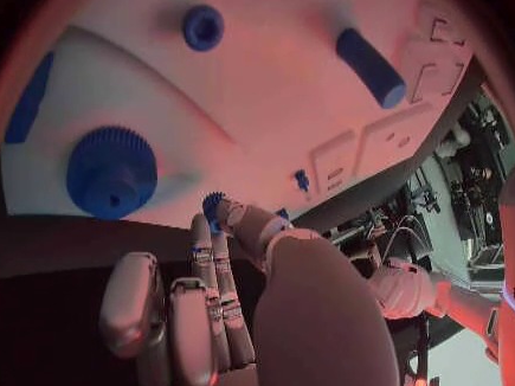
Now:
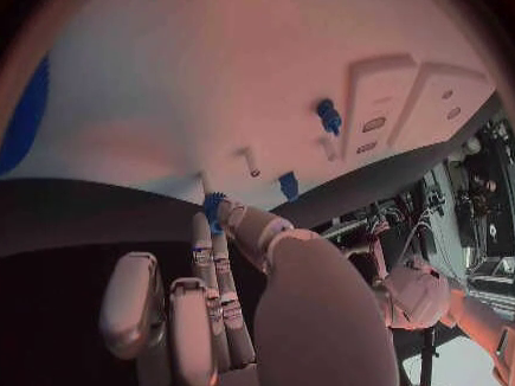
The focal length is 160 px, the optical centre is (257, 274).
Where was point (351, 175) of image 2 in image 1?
[330, 201]
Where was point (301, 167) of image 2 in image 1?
[289, 205]
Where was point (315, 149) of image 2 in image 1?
[297, 194]
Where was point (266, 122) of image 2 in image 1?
[264, 189]
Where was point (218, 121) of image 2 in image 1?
[237, 194]
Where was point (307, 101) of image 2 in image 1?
[287, 175]
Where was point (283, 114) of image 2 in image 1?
[273, 184]
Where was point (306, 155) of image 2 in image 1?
[291, 199]
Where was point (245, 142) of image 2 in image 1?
[252, 201]
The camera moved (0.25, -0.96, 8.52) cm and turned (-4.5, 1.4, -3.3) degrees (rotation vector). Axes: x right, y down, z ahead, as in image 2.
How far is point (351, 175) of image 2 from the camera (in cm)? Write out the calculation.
In image 1: (330, 201)
Lens distortion: too large to triangulate
Depth by eye ≈ 21.8 cm
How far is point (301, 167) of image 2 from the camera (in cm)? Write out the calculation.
In image 1: (289, 205)
Lens distortion: too large to triangulate
Depth by eye ≈ 16.9 cm
